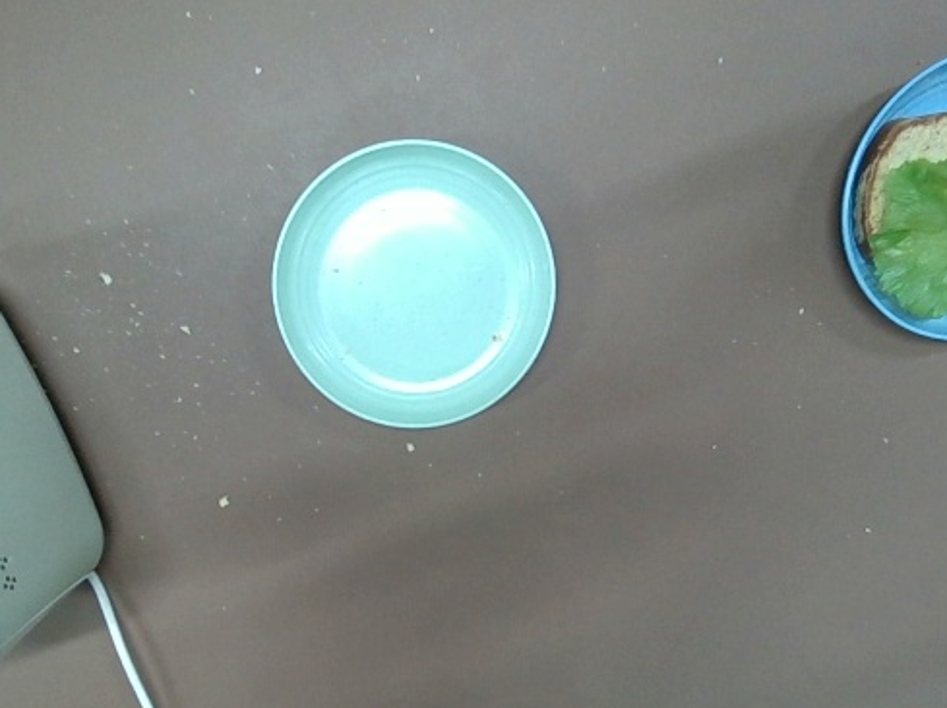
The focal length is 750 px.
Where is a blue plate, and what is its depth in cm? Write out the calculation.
Location: (413, 267)
Opposite edges: (414, 142), (414, 426)
Apparent span = 426 - 142 = 284 px
True span ≈ 19.7 cm
Depth = focal length × true span / apparent span = 750 × 19.7 / 284 = 52.0 cm
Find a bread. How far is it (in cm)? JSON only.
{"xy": [932, 138], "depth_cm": 51.4}
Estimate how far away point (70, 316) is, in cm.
54.1
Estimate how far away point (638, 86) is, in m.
0.52
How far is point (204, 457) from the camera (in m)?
0.57
